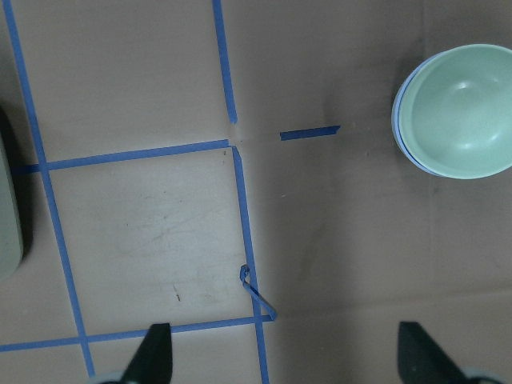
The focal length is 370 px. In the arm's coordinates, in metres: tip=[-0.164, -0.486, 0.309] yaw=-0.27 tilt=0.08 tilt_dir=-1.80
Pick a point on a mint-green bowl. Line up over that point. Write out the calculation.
Mint-green bowl: pixel (456, 107)
Where the gripper would land: (267, 192)
Gap right in the image ≈ 0.224 m
Gap up in the image ≈ 0.101 m
Image right, in the arm's axes = (cos(yaw), sin(yaw)) = (cos(-0.27), sin(-0.27)) = (0.964, -0.267)
Image up, in the arm's axes = (-sin(yaw), cos(yaw)) = (0.267, 0.964)
Move = gap right × image right + gap up × image up = 0.224 × (0.964, -0.267) + 0.101 × (0.267, 0.964) = (0.243, 0.038) m
Target = tip + move = (-0.164, -0.486) + (0.243, 0.038) = (0.079, -0.448) m
Distance to move = √(0.243² + 0.038²) = 0.246 m
Lined up already (within 0.02 m)? 0.246 ≥ 0.02, so no
